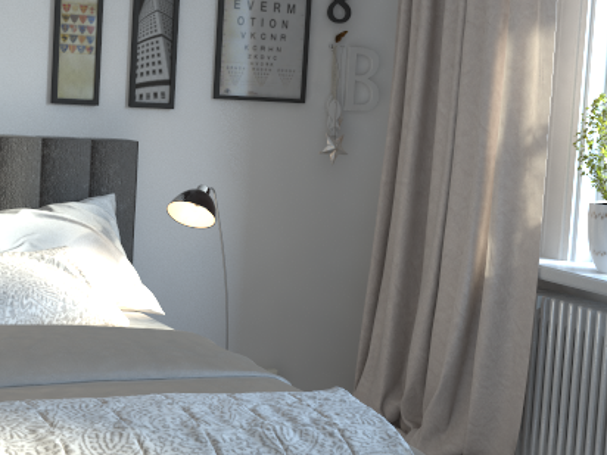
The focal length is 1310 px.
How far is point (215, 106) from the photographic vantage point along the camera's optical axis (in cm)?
467

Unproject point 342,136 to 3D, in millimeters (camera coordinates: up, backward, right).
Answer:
(340, -4857, 144)

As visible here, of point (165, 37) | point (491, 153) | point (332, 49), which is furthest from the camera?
point (332, 49)

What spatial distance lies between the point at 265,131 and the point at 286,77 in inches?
8.4

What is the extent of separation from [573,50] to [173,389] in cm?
191

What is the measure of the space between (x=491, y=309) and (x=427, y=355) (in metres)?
0.38

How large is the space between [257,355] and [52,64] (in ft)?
4.35

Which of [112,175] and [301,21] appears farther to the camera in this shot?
[301,21]

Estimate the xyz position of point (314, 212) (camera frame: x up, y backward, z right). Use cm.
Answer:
(6, -491, 4)

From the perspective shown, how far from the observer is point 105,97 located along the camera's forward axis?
447 cm

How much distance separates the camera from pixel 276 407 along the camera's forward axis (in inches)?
106

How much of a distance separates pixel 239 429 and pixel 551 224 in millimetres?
2019

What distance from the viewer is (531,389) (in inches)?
164

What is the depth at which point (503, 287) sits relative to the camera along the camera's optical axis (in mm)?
4143

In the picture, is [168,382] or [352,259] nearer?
[168,382]

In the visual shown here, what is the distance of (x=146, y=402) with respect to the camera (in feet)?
8.58

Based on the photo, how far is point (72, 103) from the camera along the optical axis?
173 inches

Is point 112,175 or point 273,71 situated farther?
point 273,71

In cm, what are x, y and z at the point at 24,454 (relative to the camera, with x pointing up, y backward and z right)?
(-40, -229, -49)

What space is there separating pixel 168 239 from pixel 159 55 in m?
0.65

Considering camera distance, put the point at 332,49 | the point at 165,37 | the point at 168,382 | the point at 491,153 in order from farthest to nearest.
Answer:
the point at 332,49
the point at 165,37
the point at 491,153
the point at 168,382

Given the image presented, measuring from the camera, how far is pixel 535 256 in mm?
4061

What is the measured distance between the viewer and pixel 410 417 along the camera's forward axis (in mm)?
4532
